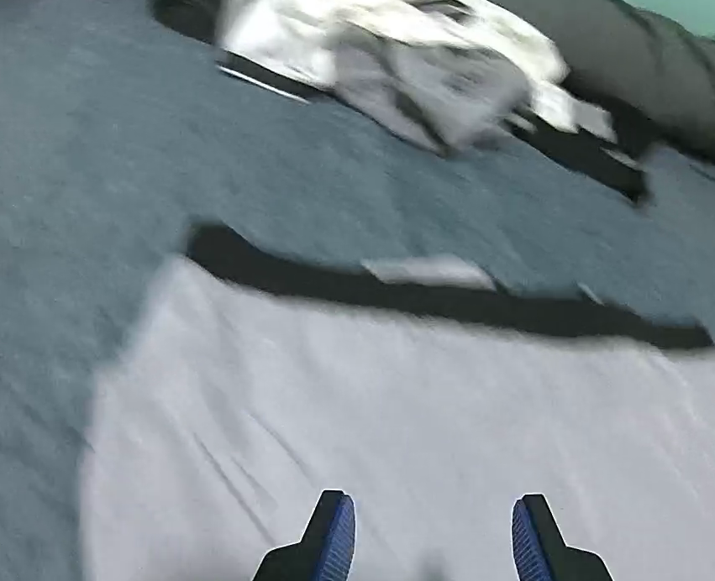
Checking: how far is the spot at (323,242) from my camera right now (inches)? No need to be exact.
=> 14 inches
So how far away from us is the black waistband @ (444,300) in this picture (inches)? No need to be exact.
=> 13 inches
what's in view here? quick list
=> A pale garment with a black band along its top edge, a pile of white, grey and black fabric items, a dark grey rounded thing at the top right, and two gripper fingers.
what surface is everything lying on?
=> A blue-grey fabric-like surface
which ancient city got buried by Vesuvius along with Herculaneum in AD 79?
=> Pompeii was buried in that eruption too.
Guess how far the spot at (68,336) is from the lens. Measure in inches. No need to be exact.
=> 10 inches
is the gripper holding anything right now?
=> No, the fingers are apart with nothing gripped between them, and I can't tell if they're touching the cloth below.
